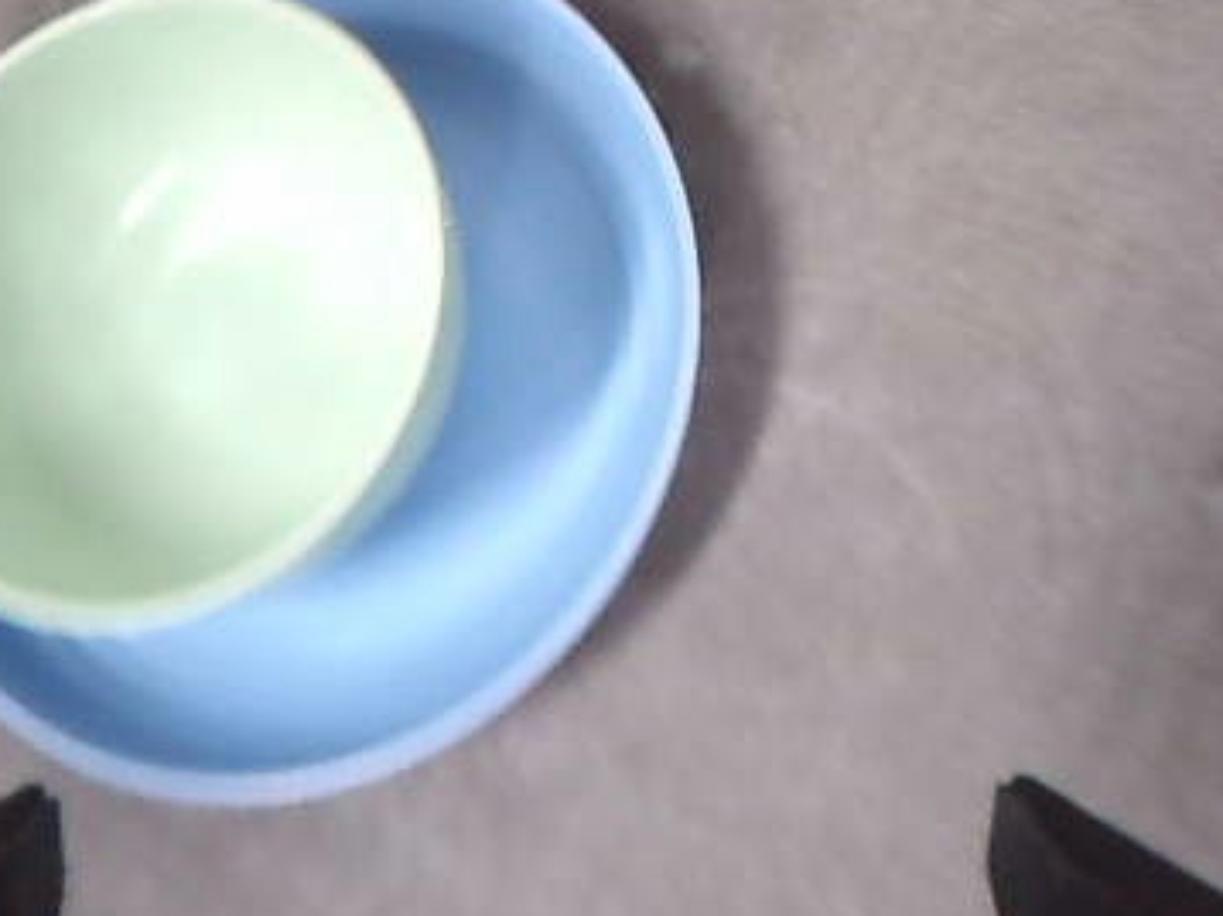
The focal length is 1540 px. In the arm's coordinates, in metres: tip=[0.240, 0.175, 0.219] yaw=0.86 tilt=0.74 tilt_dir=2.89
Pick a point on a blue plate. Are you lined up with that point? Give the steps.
Blue plate: at (350, 671)
Going straight down, the gripper lands at: (897, 880)
Error right in the picture ≈ -0.112 m
Error up in the picture ≈ 0.042 m
Picture right, in the arm's axes = (cos(yaw), sin(yaw)) = (cos(0.86), sin(0.86)) = (0.652, 0.758)
Picture up, in the arm's axes = (-sin(yaw), cos(yaw)) = (-0.758, 0.652)
Move = error right × picture right + error up × picture up = -0.112 × (0.652, 0.758) + 0.042 × (-0.758, 0.652) = (-0.105, -0.058) m
New position = tip + move = (0.240, 0.175) + (-0.105, -0.058) = (0.135, 0.117) m
Length of the move = √((-0.105)² + (-0.058)²) = 0.120 m
Lined up (within 0.02 m)? 0.120 ≥ 0.02, so no
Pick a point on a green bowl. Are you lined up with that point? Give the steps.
Green bowl: at (162, 316)
Going straight down, the gripper lands at: (897, 880)
Error right in the picture ≈ -0.158 m
Error up in the picture ≈ 0.125 m
Picture right, in the arm's axes = (cos(yaw), sin(yaw)) = (cos(0.86), sin(0.86)) = (0.652, 0.758)
Picture up, in the arm's axes = (-sin(yaw), cos(yaw)) = (-0.758, 0.652)
Move = error right × picture right + error up × picture up = -0.158 × (0.652, 0.758) + 0.125 × (-0.758, 0.652) = (-0.198, -0.038) m
New position = tip + move = (0.240, 0.175) + (-0.198, -0.038) = (0.042, 0.137) m
Length of the move = √((-0.198)² + (-0.038)²) = 0.202 m
Lined up (within 0.02 m)? 0.202 ≥ 0.02, so no
